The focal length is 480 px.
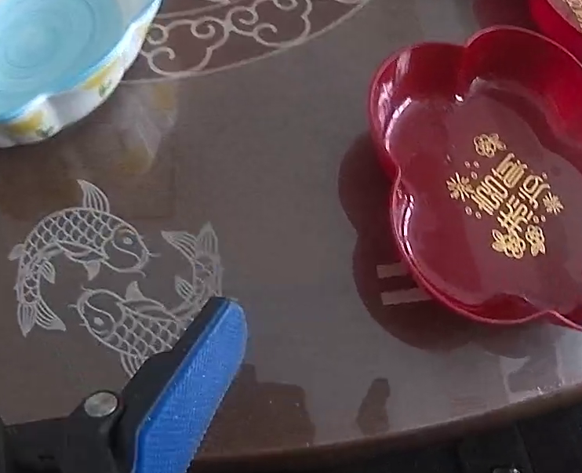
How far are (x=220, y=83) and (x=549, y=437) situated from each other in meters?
0.267

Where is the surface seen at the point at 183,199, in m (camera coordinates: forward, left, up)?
(0.232, 0.053, 0.016)

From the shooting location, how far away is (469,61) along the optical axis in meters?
0.241

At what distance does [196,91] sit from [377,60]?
4.27 inches

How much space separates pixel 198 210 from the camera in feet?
0.756

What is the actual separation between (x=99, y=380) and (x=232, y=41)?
0.195 m

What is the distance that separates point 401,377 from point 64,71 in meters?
0.236

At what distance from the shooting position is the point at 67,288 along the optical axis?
212 mm

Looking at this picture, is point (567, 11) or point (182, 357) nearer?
point (182, 357)

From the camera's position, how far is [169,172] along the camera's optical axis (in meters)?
0.236

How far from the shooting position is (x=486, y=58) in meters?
0.247

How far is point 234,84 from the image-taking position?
0.257 meters

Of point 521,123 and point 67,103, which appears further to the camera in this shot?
point 521,123

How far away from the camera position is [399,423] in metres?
0.203

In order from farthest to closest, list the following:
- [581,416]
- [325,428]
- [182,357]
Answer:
[581,416] → [325,428] → [182,357]

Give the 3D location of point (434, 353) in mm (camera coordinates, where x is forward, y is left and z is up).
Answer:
(215, -65, -56)

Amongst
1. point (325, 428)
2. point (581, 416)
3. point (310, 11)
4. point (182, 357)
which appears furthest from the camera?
point (310, 11)

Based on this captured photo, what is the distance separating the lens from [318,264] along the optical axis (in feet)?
0.741

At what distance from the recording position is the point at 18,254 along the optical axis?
0.215 metres

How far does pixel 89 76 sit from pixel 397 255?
165mm

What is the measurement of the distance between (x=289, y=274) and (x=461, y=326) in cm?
8.5

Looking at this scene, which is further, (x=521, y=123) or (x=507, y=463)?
(x=521, y=123)

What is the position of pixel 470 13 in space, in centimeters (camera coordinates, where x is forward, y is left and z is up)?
(29.4, -12.0, 15.6)
